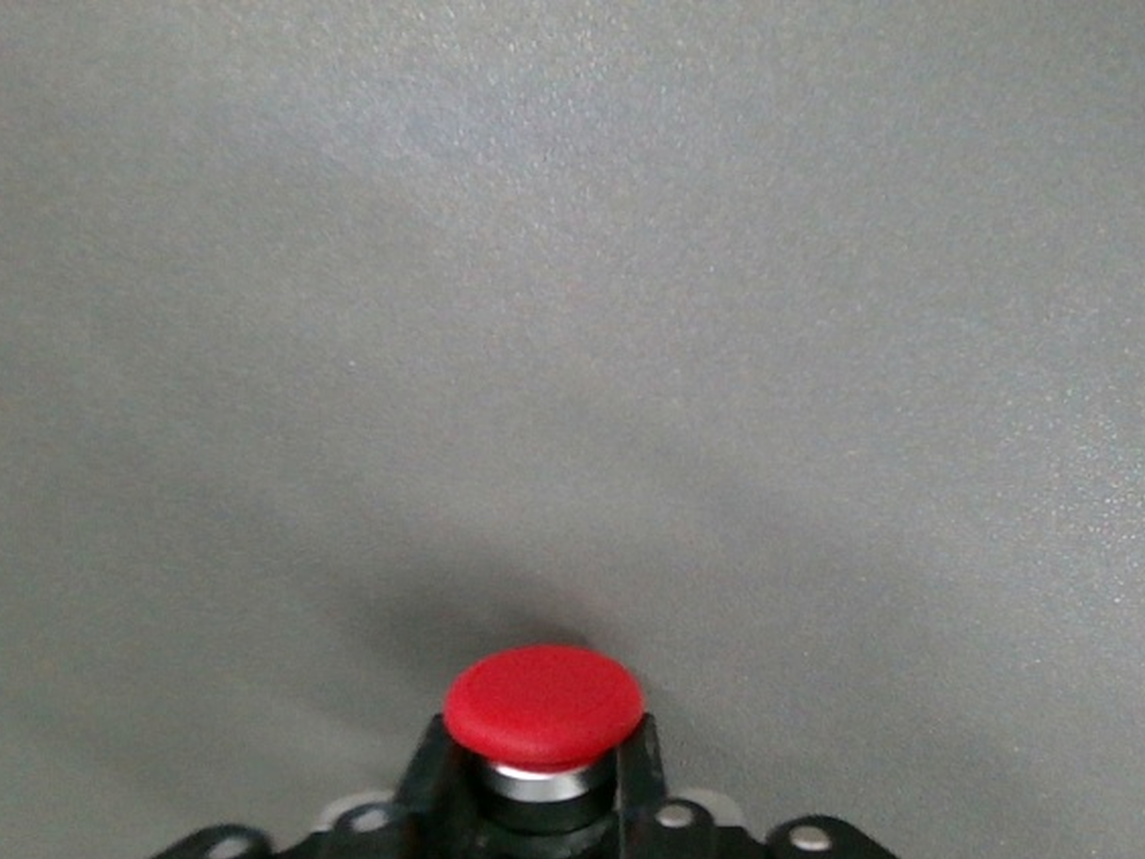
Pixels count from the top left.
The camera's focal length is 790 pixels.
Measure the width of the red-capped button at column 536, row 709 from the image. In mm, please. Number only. 38
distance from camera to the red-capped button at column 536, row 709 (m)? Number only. 0.148
